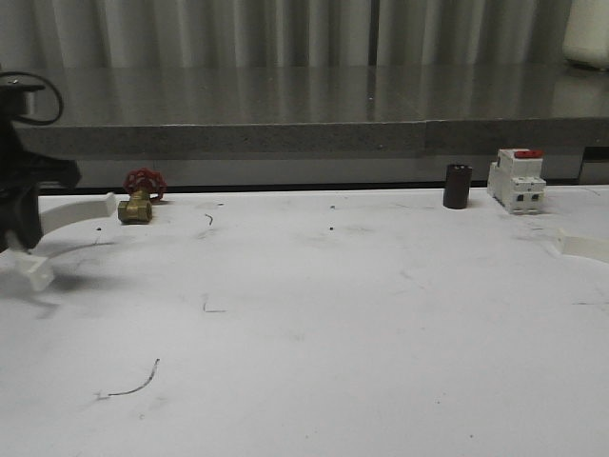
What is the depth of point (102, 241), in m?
0.531
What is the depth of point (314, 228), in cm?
55.5
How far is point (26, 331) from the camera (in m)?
0.382
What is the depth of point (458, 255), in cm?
48.8
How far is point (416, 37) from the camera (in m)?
1.244
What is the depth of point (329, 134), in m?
0.620
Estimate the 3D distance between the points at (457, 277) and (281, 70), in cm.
92.2
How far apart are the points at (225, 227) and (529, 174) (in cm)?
37.1
